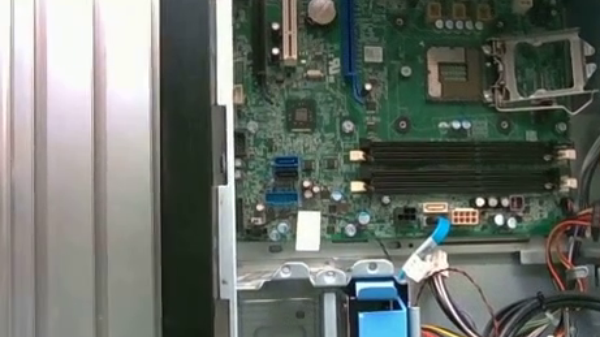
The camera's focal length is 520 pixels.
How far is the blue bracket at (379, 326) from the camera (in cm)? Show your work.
True size ~ 2.1 cm
Edge pixels: (358, 328), (407, 325)
Size in pixels = sqrt((407 - 358)**2 + (328 - 325)**2) = 49 px
Distance = focal length * true size / size in pixels = 520 * 2.1 / 49 = 22.3 cm
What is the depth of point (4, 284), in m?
0.346
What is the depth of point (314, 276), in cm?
21.3
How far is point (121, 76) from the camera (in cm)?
36.2
